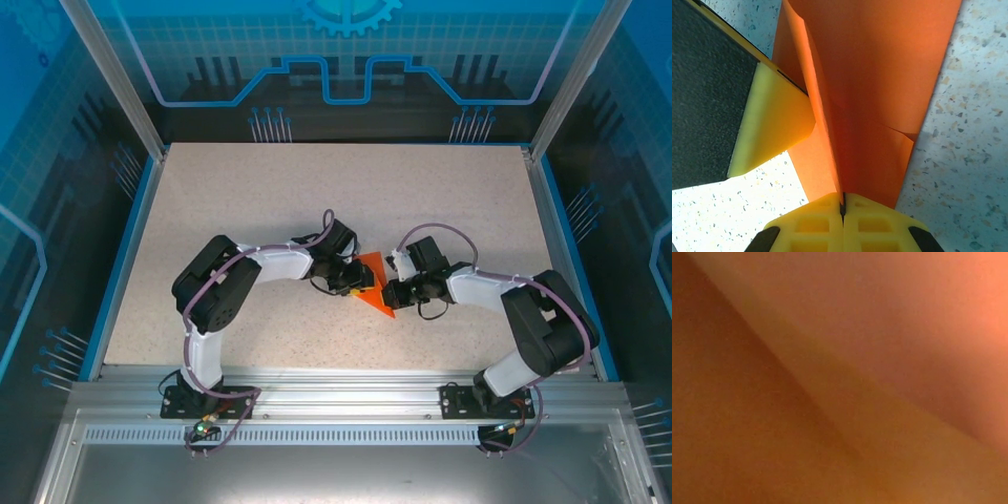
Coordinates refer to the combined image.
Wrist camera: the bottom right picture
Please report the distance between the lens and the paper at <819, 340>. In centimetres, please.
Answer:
around 7.1 cm
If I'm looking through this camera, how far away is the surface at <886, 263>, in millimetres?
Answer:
around 73 mm
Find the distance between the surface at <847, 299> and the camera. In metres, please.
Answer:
around 0.071 m
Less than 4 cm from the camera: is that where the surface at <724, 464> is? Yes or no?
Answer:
no
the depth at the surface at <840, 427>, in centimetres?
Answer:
around 7.8 cm
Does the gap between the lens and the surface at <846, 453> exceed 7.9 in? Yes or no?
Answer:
no
